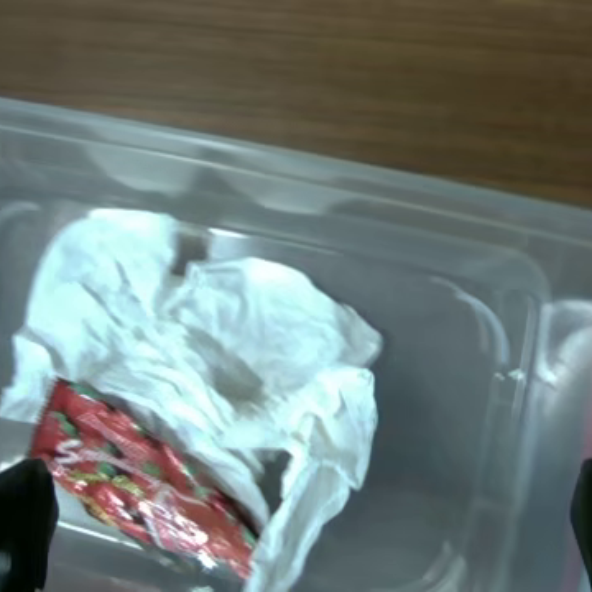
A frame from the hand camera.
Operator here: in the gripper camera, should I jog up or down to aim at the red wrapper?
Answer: Down
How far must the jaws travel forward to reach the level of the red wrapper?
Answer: Approx. 10.7 centimetres
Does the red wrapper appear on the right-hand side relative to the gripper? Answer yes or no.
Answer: No
